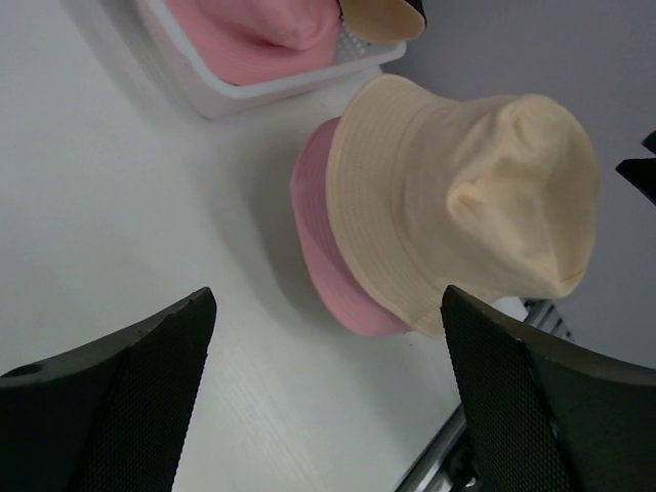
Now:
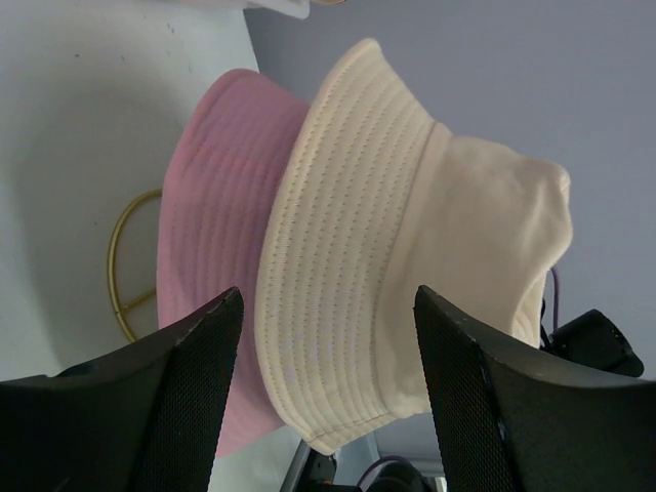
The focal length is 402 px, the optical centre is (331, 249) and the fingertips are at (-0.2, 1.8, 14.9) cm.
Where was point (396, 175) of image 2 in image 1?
[388, 147]
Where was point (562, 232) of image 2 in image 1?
[488, 145]
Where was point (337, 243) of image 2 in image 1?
[361, 192]
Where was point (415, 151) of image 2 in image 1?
[401, 129]
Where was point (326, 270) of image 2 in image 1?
[360, 207]
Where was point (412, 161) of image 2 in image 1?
[399, 136]
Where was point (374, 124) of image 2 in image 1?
[374, 124]
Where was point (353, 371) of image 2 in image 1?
[402, 265]
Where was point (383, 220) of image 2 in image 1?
[383, 173]
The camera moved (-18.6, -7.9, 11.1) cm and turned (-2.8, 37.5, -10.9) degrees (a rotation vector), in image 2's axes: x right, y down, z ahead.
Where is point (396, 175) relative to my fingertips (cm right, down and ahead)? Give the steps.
In image 1: (388, 147)
Lens distortion: small
With the camera's turn undone = (388, 147) rotated by (2.8, -37.5, 10.9) degrees = (130, 98)
Shift in x = 130 - 396 = -266 px
Pixels from centre = 130 - 331 = -201 px
Depth = (focal length · move right - pixels from centre · move ahead) / shift = (402 · (-18.6) - (-201) · 11.1) / (-266) = (-7477.2 - (-2231.1)) / (-266) = -5246.1 / (-266) = 19.7 cm
Right of the camera = (x - centre x) · depth / focal length = (396 - 331) · 19.7 / 402 = 3.2 cm
Down from the camera = (y - centre y) · depth / focal length = (175 - 249) · 19.7 / 402 = -3.6 cm
From the fingertips = (right, down, depth) - fingertips = (3.2, -3.6, 19.7) - (-0.2, 1.8, 14.9) = (3.4, -5.4, 4.8) cm
Would the fingertips close on that exact spot? no
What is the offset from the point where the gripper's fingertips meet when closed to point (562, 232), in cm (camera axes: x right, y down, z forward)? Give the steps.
In image 1: (488, 145)
Lens distortion: small
With the camera's turn undone = (488, 145) rotated by (2.8, -37.5, 10.9) degrees = (235, 134)
Shift in x = 235 - 562 = -327 px
Pixels from centre = 235 - 331 = -96 px
Depth = (focal length · move right - pixels from centre · move ahead) / shift = (402 · (-18.6) - (-96) · 11.1) / (-327) = (-7477.2 - (-1065.6)) / (-327) = -6411.6 / (-327) = 19.6 cm
Right of the camera = (x - centre x) · depth / focal length = (562 - 331) · 19.6 / 402 = 11.3 cm
Down from the camera = (y - centre y) · depth / focal length = (232 - 249) · 19.6 / 402 = -0.8 cm
From the fingertips = (right, down, depth) - fingertips = (11.3, -0.8, 19.6) - (-0.2, 1.8, 14.9) = (11.5, -2.6, 4.7) cm
Would the fingertips close on that exact spot? no
